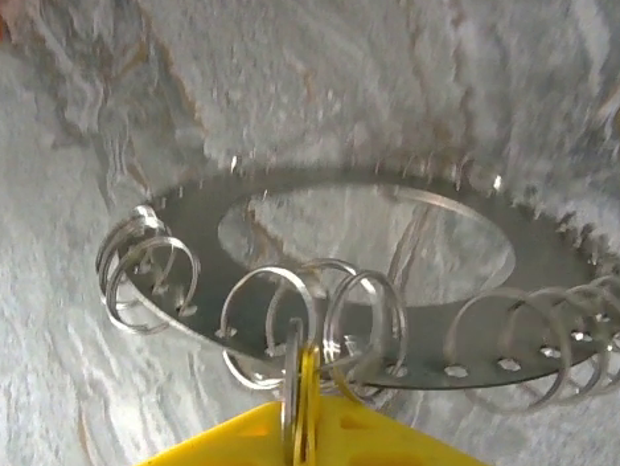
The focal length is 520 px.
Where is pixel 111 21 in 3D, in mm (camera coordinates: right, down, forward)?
(-90, -96, 232)

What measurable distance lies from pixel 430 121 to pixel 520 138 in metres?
0.04

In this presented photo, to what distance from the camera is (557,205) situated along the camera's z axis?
0.694 ft

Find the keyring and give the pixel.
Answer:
(177, 232)

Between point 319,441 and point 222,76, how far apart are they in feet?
0.61

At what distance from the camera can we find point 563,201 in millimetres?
212

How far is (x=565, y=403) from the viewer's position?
20.2 centimetres

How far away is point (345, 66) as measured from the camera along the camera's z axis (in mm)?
222

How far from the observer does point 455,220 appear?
0.703 ft

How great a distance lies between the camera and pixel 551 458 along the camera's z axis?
206 millimetres

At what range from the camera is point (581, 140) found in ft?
0.70

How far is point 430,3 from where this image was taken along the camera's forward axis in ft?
0.72

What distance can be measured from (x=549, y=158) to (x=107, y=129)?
19.0 cm

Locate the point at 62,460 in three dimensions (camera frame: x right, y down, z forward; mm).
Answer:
(-108, 99, 221)

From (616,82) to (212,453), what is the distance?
8.60 inches
